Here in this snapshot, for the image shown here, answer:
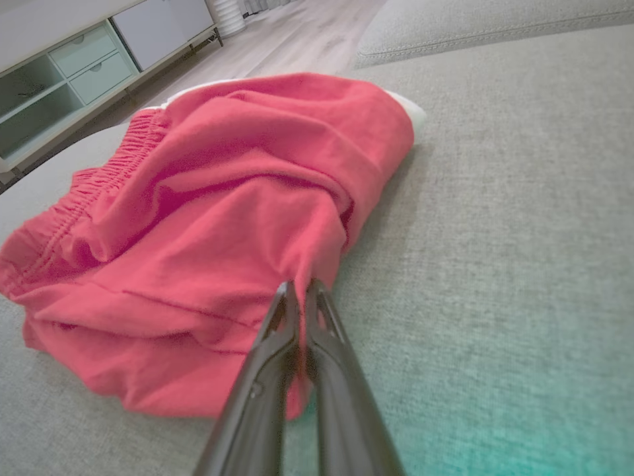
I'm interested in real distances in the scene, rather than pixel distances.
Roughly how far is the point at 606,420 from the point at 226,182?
121 millimetres

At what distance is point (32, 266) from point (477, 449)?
0.169 m

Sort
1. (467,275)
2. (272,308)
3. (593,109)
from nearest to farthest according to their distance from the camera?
(272,308) < (467,275) < (593,109)

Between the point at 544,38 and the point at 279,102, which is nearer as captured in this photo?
the point at 279,102

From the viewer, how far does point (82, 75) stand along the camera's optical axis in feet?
5.693

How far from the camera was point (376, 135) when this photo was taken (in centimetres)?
12.9

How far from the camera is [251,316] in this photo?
0.099 metres

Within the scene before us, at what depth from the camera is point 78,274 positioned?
125 millimetres

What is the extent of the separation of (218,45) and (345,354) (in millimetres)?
3278

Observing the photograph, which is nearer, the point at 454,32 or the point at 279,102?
the point at 279,102

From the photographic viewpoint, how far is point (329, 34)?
197.2cm

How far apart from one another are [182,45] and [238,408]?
111.71 inches

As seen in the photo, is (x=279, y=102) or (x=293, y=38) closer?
(x=279, y=102)

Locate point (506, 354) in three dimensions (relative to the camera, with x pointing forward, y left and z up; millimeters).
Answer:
(87, -51, -31)

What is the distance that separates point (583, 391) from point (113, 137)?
1.538 feet

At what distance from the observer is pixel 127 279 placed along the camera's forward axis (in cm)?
10.6

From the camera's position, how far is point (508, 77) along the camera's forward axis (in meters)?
0.193

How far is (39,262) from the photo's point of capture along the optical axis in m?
0.124

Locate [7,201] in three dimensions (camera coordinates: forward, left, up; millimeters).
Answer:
(353, 359, 44)

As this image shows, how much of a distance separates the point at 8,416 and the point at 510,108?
0.273 meters

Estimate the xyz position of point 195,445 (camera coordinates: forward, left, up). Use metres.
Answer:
(0.095, 0.038, -0.065)

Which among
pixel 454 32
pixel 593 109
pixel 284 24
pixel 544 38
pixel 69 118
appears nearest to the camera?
pixel 593 109

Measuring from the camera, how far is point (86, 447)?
0.106 meters
